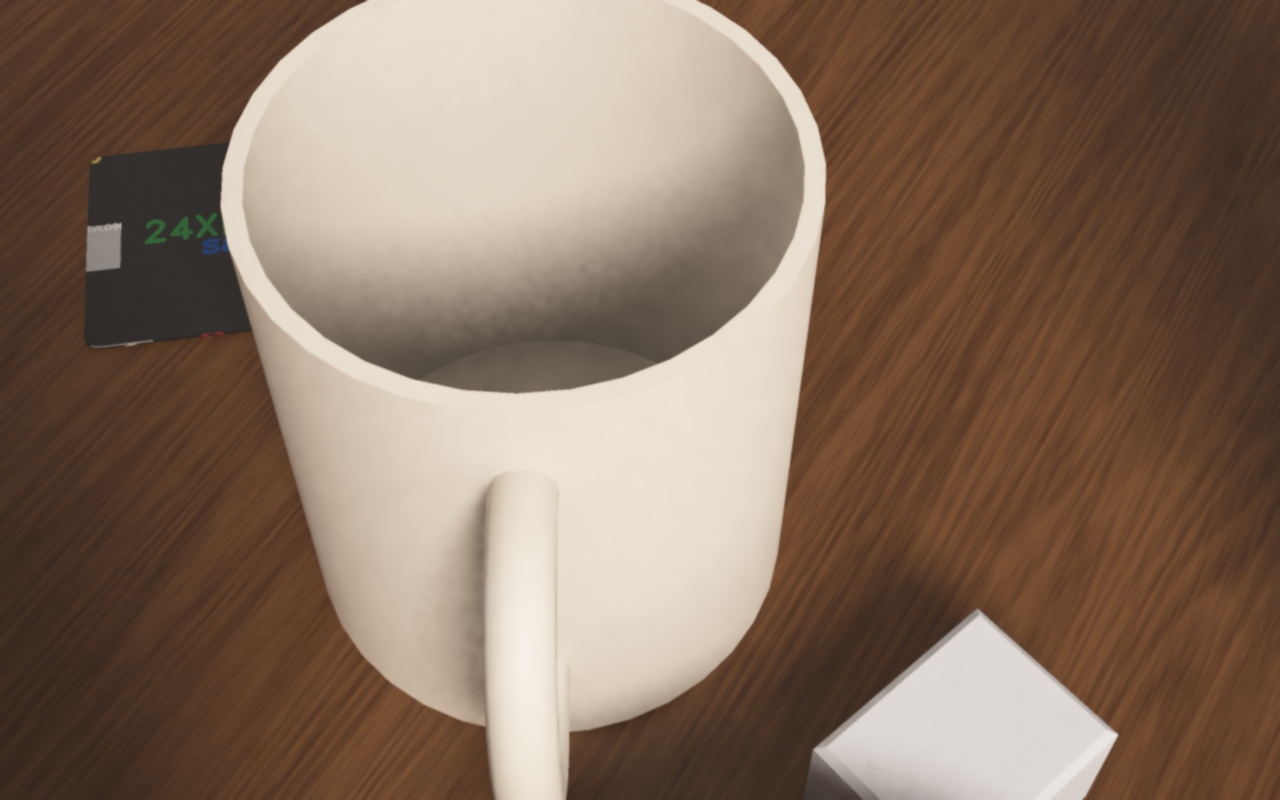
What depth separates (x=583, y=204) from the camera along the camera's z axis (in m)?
0.322

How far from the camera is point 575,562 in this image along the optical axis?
0.262m

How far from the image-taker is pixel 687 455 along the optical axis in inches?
9.86

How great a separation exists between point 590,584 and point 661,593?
0.051 feet

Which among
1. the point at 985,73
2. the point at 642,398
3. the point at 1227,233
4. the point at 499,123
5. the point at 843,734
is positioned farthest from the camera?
the point at 985,73

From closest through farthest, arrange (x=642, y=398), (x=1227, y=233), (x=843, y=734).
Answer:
1. (x=642, y=398)
2. (x=843, y=734)
3. (x=1227, y=233)

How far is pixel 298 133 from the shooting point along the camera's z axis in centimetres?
27.4

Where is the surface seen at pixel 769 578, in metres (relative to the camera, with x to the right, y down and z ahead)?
(0.024, 0.033, 0.323)

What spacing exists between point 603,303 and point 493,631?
0.410ft

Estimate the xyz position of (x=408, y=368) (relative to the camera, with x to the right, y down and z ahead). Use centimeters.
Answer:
(-4.6, -0.6, 34.4)

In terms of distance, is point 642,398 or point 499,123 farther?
point 499,123

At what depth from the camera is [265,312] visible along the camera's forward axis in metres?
0.240

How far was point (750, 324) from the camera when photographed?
0.238 metres

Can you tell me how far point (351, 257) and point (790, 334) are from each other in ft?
0.299

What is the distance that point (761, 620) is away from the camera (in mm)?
324

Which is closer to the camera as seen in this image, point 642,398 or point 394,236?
point 642,398

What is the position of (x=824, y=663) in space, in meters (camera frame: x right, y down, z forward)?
(0.034, 0.048, 0.319)

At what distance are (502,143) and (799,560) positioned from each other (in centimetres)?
9.6

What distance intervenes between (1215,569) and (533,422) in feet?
0.526

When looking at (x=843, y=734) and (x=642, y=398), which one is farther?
(x=843, y=734)

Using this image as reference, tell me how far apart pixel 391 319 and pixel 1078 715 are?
5.63 inches

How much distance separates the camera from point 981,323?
364mm

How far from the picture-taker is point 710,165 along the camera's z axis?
0.973 feet
